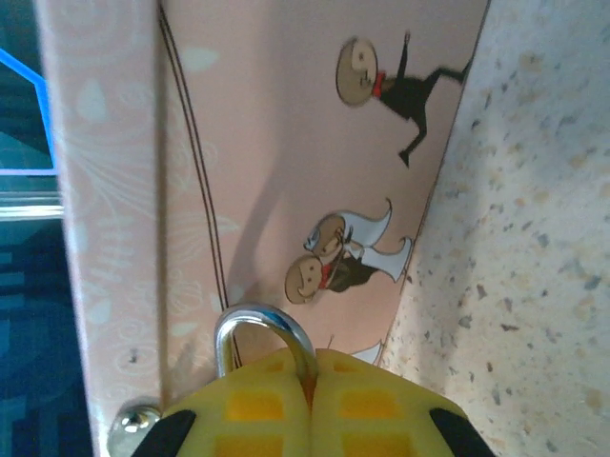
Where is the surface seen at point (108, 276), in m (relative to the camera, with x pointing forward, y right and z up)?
(0.068, -0.036, -0.008)

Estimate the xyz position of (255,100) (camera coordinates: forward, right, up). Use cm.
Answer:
(6.7, -0.9, 2.4)

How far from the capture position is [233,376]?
0.249 ft

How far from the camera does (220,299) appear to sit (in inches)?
3.22

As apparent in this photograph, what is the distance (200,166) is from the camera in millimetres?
67

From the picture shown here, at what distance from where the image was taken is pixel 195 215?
0.232 feet

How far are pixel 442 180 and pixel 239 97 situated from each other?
6.0 centimetres

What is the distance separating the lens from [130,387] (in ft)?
0.266

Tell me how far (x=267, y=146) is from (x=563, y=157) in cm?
5.8

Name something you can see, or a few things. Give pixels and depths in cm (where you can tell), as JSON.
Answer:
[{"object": "small silver stud", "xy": [133, 419]}, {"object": "padlock", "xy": [259, 310], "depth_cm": 7.9}]

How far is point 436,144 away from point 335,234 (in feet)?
0.114

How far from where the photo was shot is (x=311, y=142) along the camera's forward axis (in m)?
0.076

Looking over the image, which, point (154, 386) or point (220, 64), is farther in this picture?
point (154, 386)

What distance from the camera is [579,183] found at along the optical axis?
71 mm

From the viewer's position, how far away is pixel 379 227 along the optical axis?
0.097 m

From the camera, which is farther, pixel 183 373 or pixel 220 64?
pixel 183 373

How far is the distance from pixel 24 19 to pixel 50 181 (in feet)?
1.117
